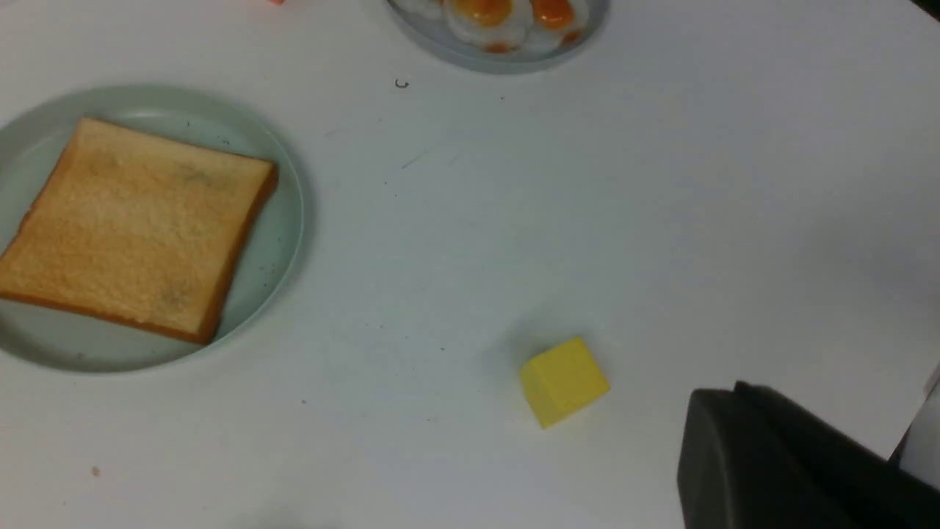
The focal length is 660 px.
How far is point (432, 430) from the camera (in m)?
0.370
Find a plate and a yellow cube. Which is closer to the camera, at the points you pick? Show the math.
Plate: at (291, 214), depth ≈ 40.6 cm
Yellow cube: at (564, 380), depth ≈ 36.1 cm
Depths: 36.1 < 40.6
Answer: yellow cube
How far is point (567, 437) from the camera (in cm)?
38.2
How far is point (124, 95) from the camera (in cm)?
41.2
